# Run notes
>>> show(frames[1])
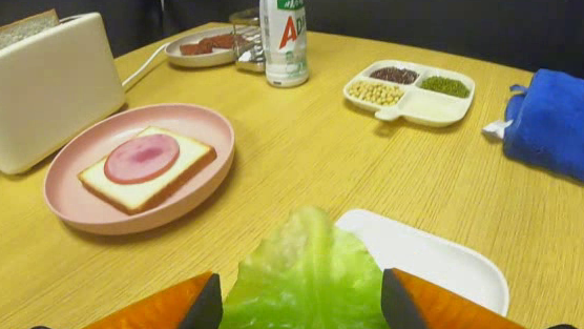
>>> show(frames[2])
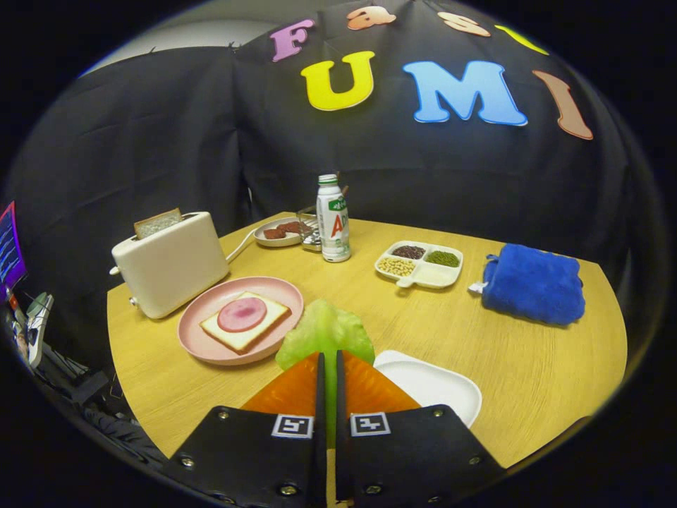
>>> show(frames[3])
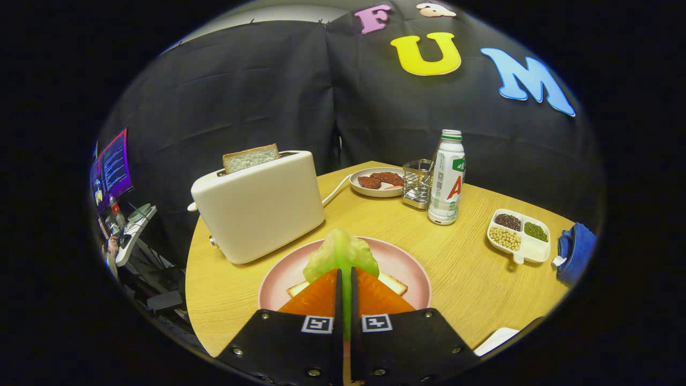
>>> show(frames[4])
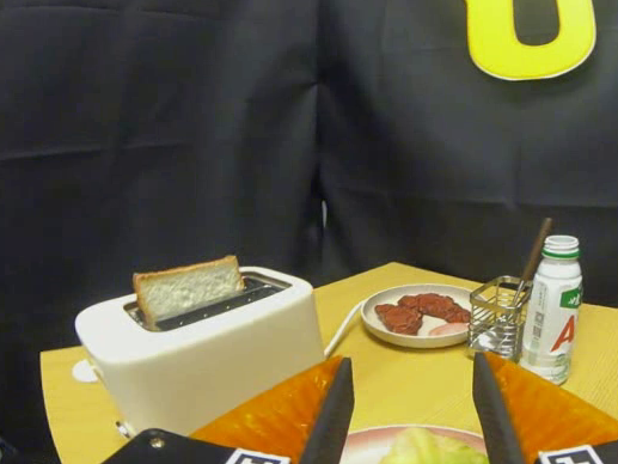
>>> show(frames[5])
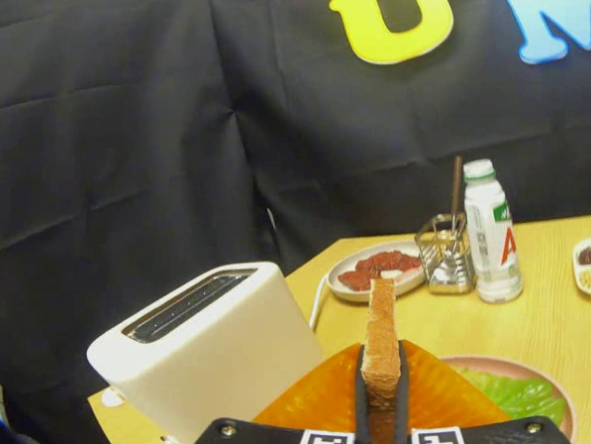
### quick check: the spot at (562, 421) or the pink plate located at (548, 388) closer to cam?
The spot at (562, 421)

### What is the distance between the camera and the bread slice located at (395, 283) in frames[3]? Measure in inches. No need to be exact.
About 7 inches

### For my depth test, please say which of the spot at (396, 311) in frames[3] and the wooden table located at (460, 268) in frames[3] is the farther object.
The wooden table located at (460, 268) in frames[3]

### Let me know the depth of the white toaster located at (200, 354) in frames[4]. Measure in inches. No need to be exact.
About 10 inches

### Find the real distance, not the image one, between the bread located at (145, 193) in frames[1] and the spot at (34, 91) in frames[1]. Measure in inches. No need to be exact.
About 9 inches

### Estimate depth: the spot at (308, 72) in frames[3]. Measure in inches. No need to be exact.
About 27 inches

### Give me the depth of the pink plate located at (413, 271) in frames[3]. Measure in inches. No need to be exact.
About 7 inches

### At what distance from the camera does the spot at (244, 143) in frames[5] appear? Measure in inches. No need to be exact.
About 38 inches

